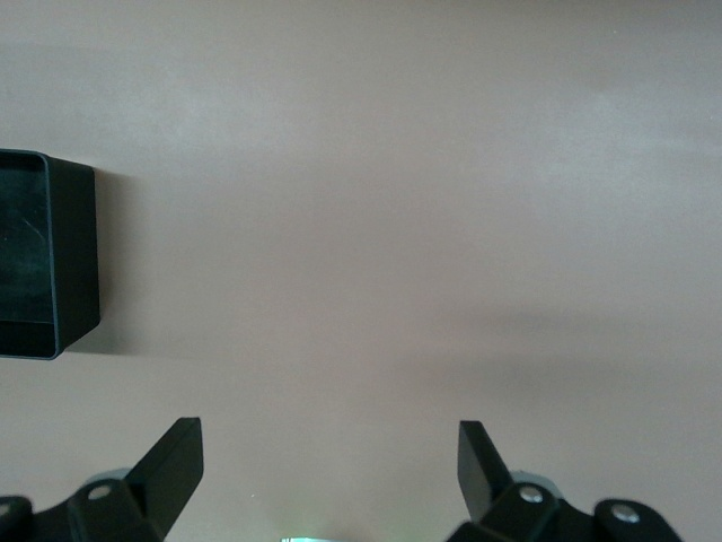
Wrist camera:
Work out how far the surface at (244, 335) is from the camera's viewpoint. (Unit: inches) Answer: ~24.1 in.
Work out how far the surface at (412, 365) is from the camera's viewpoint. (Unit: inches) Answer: ~24.4 in.
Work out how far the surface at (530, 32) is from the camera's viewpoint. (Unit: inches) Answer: ~21.5 in.
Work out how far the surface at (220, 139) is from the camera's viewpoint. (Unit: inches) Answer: ~22.3 in.
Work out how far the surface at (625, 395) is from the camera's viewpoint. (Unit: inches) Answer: ~24.8 in.
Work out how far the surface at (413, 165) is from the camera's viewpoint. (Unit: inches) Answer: ~22.6 in.
